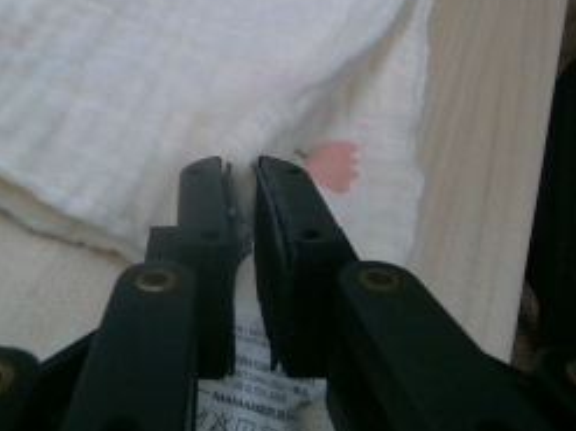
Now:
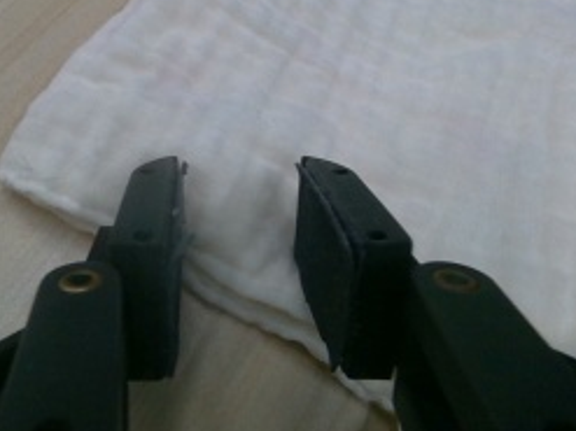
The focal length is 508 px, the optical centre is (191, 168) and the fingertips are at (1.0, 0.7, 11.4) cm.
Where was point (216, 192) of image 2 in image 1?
[36, 130]
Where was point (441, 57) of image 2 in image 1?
[257, 10]
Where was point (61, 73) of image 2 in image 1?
out of view
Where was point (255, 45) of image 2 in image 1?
[82, 6]
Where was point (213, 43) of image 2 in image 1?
[43, 6]
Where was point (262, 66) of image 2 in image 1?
[88, 24]
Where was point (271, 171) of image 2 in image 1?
[90, 110]
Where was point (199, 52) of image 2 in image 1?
[30, 15]
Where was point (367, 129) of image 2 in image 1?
[184, 73]
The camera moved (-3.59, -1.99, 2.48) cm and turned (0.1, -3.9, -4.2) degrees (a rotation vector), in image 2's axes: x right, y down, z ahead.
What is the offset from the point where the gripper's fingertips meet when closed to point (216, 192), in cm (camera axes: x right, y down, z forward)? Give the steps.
Same point in image 1: (36, 130)
Lens distortion: small
Without the rotation = (36, 130) rotated by (-0.1, 3.9, 4.2) degrees = (76, 122)
Parallax in x = 76 − 216 = -140 px
Pixels from centre = 76 − 191 = -115 px
Depth = (focal length × move right − pixels from centre × move ahead) ÷ parallax = (508 × (-3.59) − (-115) × 2.48) ÷ (-140) = (-1823.72 − (-285.2)) ÷ (-140) = -1538.52 ÷ (-140) = 11.0 cm
Right of the camera = (x − centre x) × depth ÷ focal length = (216 − 191) × 11.0 ÷ 508 = 0.5 cm
Down from the camera = (y − centre y) × depth ÷ focal length = (192 − 168) × 11.0 ÷ 508 = 0.5 cm
Offset = (right, down, depth) − fingertips = (0.5, 0.5, 11.0) − (1.0, 0.7, 11.4) = (-0.5, -0.2, -0.4) cm
Is that point where the fingertips would close? yes
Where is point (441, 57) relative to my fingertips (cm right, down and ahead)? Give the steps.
Same point in image 1: (257, 10)
Lens distortion: small
Without the rotation = (257, 10) rotated by (-0.1, 3.9, 4.2) degrees = (304, 16)
Parallax in x = 304 − 441 = -137 px
Pixels from centre = 304 − 191 = 113 px
Depth = (focal length × move right − pixels from centre × move ahead) ÷ parallax = (508 × (-3.59) − 113 × 2.48) ÷ (-137) = (-1823.72 − 280.24) ÷ (-137) = -2103.96 ÷ (-137) = 15.4 cm
Right of the camera = (x − centre x) × depth ÷ focal length = (441 − 191) × 15.4 ÷ 508 = 7.6 cm
Down from the camera = (y − centre y) × depth ÷ focal length = (57 − 168) × 15.4 ÷ 508 = -3.4 cm
Offset = (right, down, depth) − fingertips = (7.6, -3.4, 15.4) − (1.0, 0.7, 11.4) = (6.6, -4.1, 4.0) cm
Is that point where the fingertips would close? no
